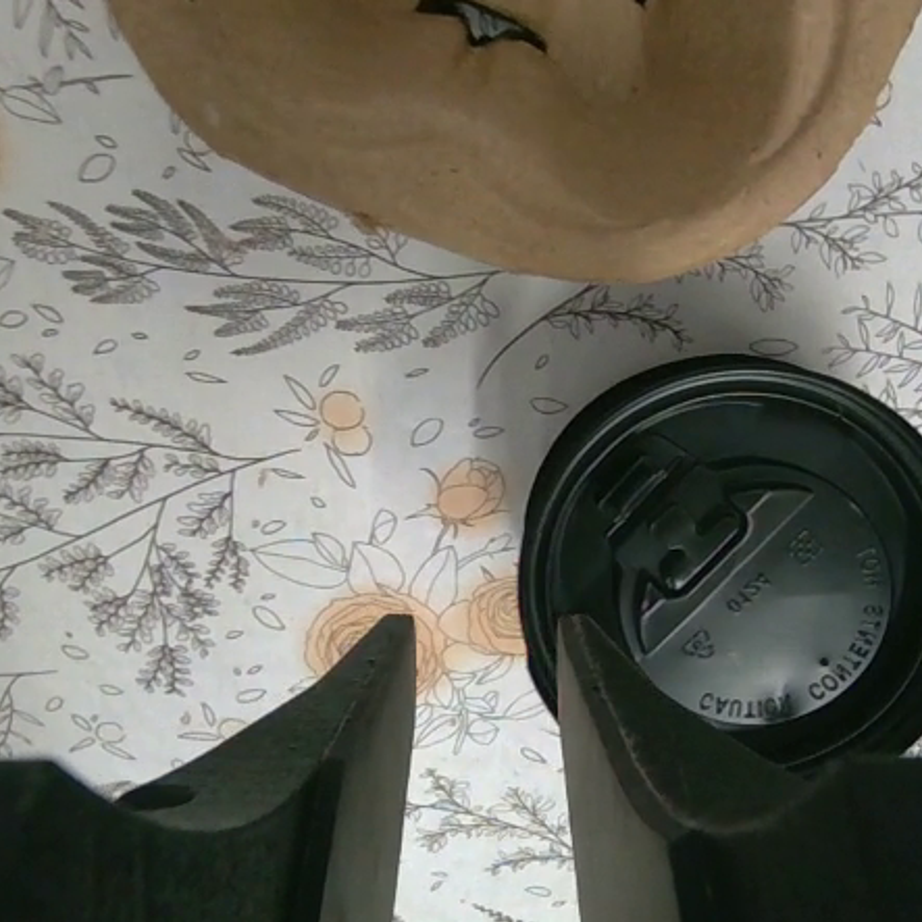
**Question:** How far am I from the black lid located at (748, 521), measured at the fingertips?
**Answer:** 6.6 centimetres.

